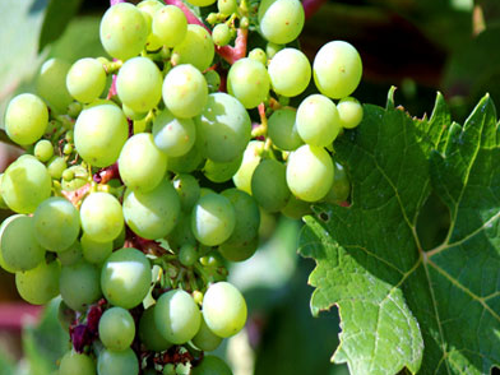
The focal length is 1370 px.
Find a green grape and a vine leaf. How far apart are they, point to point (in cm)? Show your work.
Green grape: pixel (223, 128), depth ≈ 31.1 cm
Vine leaf: pixel (476, 308), depth ≈ 35.9 cm
Gap in the image plane ≈ 7.4 cm
Depth gap = 35.9 − 31.1 = 4.8 cm
Total distance = √(gap in the image plane² + depth gap²) = √(7.4² + 4.8²) = 8.8 cm
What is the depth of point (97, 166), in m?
0.314
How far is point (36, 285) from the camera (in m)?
0.320
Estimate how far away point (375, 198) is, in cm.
34.5
